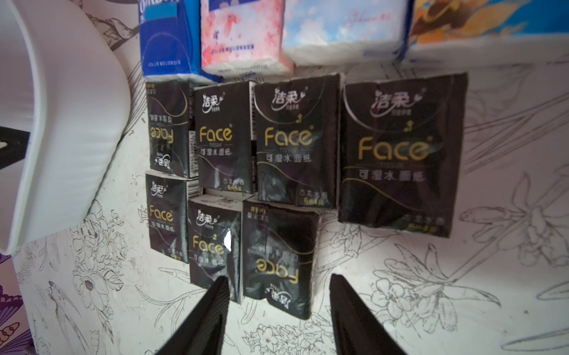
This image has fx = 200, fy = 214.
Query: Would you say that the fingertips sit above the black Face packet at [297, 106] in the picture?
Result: no
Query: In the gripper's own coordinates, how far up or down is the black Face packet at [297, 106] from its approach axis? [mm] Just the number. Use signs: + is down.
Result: -71
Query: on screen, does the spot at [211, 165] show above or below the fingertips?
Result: above
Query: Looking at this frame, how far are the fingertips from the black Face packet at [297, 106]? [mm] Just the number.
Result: 83
